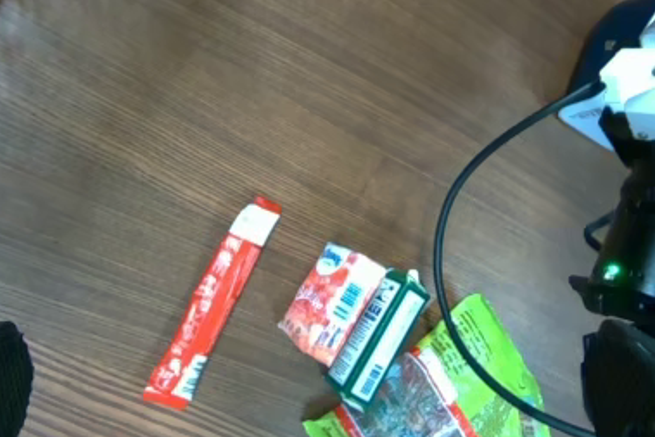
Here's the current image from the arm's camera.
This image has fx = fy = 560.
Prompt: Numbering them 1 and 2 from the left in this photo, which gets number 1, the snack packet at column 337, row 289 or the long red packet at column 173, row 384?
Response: The long red packet.

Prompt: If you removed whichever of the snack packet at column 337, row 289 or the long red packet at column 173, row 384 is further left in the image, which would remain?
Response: The snack packet.

